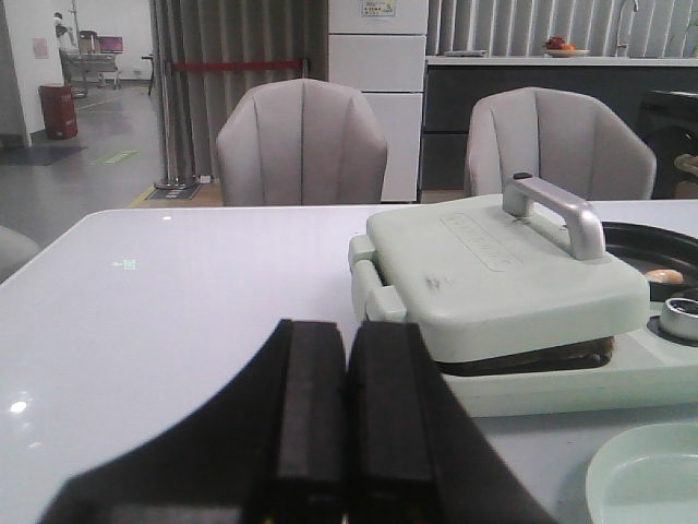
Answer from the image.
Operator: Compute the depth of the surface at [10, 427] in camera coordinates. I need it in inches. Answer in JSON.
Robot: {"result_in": 15.5}
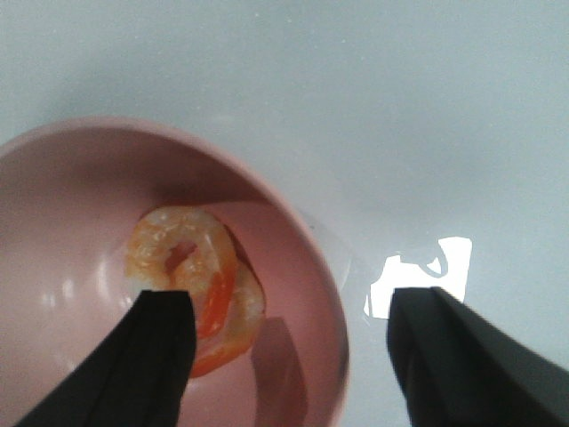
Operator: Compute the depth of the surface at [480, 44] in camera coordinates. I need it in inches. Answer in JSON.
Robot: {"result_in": 6.2}
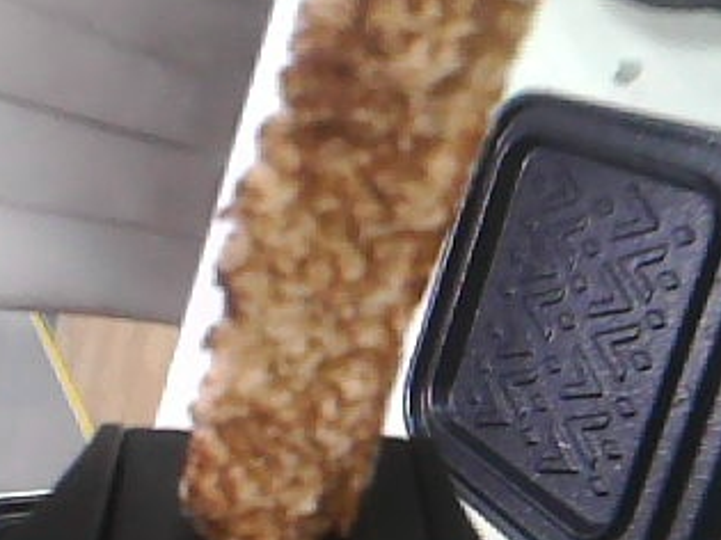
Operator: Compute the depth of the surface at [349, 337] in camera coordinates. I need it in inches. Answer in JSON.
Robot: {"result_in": 3.4}
